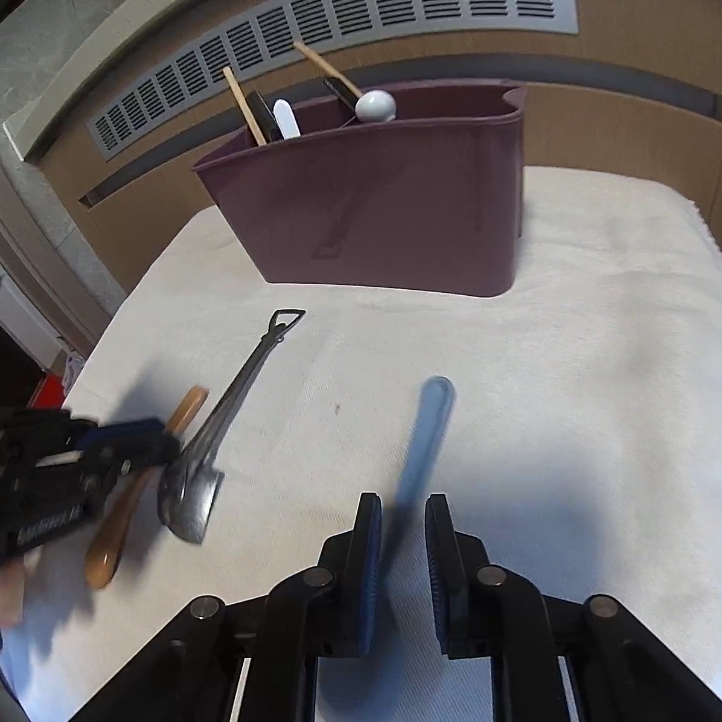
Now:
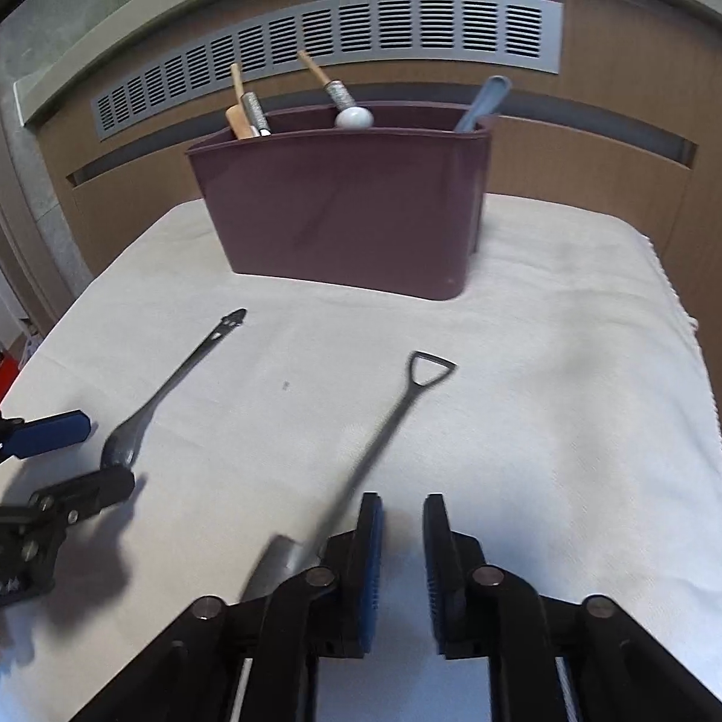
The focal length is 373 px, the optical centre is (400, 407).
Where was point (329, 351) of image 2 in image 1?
[377, 363]
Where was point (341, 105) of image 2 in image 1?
[354, 96]
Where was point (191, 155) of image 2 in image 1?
[198, 171]
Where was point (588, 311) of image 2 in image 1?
[643, 296]
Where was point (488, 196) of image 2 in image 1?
[525, 176]
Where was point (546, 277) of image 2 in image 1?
[596, 259]
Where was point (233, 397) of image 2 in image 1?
[283, 422]
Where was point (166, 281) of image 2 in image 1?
[197, 297]
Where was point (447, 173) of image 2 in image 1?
[482, 163]
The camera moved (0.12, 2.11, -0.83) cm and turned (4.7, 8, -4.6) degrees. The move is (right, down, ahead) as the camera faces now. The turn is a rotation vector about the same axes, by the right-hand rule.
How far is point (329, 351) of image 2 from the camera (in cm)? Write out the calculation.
Same point in image 1: (377, 363)
Lens distortion: small
Corrected for the turn = (377, 363) rotated by (-4.7, -8, 4.6) degrees = (327, 389)
Shift in y = 389 − 351 = 38 px
Pixels from centre = 389 − 407 = -18 px
Depth = (focal length × move down − pixels from centre × move ahead) / shift = (373 × 2.11 − (-18) × (-0.83)) / 38 = (787.03 − 14.94) / 38 = 772.09 / 38 = 20.3 cm
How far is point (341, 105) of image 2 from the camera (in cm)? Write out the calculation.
Same point in image 1: (354, 96)
Lens distortion: too large to triangulate
Depth ≈ 17.9 cm
